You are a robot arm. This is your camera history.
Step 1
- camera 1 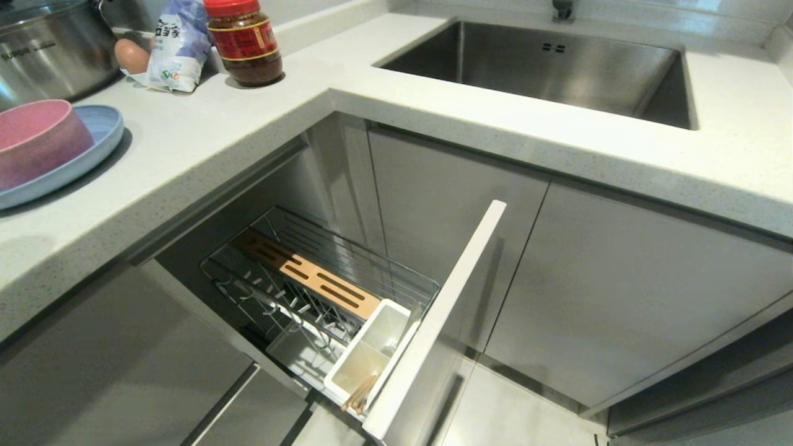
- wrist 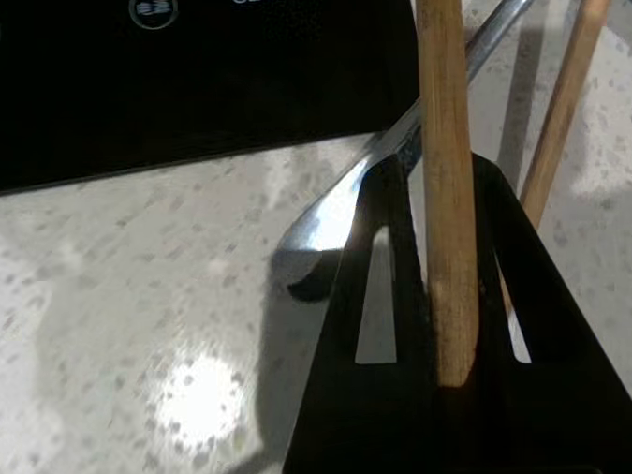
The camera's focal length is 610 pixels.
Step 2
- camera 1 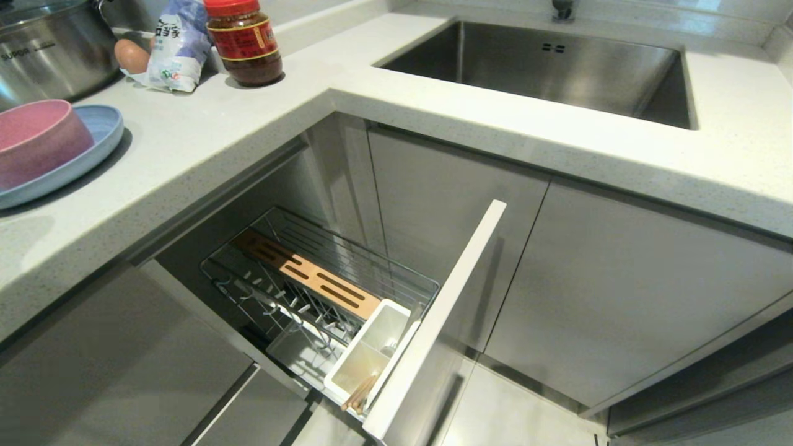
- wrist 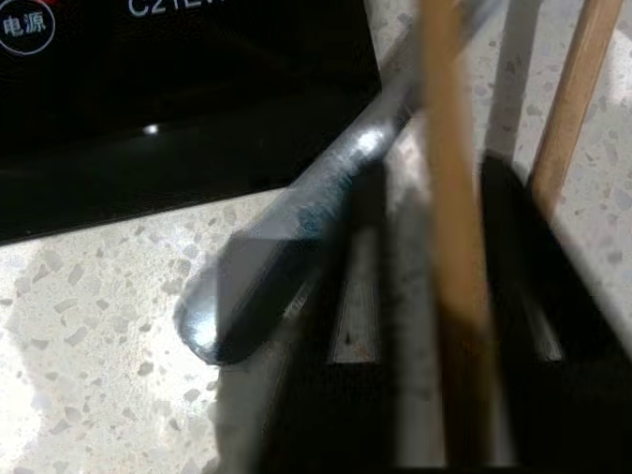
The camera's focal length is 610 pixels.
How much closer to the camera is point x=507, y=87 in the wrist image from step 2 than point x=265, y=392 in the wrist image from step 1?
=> 0.033 meters
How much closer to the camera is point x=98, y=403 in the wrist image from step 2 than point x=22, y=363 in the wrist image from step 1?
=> 0.031 meters
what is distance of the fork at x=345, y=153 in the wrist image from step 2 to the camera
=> 0.137 meters
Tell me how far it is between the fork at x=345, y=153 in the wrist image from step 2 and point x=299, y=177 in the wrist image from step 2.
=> 0.012 meters
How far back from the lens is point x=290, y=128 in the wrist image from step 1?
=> 0.172 meters
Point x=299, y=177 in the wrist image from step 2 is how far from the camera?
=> 0.138 meters
